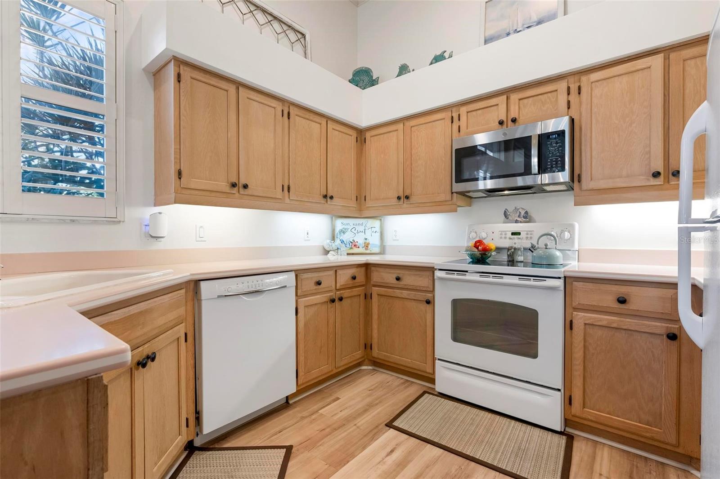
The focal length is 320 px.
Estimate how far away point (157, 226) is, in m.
1.959
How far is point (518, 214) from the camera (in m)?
2.468
